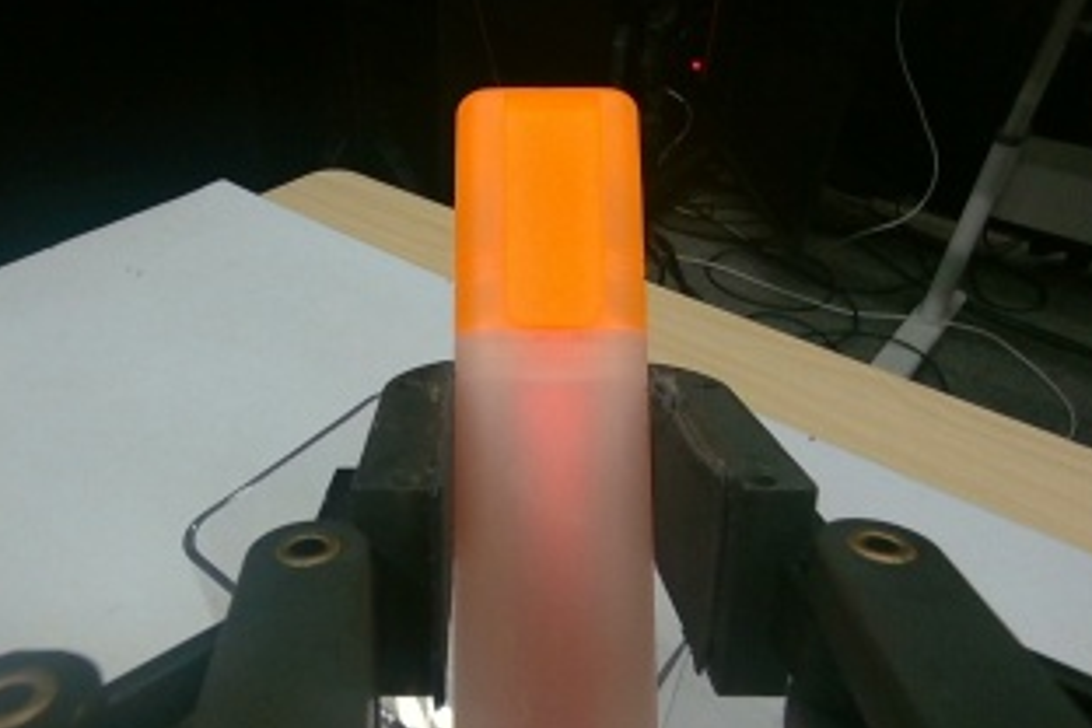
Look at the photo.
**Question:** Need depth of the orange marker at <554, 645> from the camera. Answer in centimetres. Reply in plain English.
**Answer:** Close to 8.8 cm.

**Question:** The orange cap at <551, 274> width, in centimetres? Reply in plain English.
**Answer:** 2.3 cm or so.

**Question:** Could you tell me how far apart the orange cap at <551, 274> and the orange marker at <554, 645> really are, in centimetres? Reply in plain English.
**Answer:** Best guess: 4.4 cm.

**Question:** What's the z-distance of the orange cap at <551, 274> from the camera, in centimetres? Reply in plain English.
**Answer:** Close to 9.3 cm.

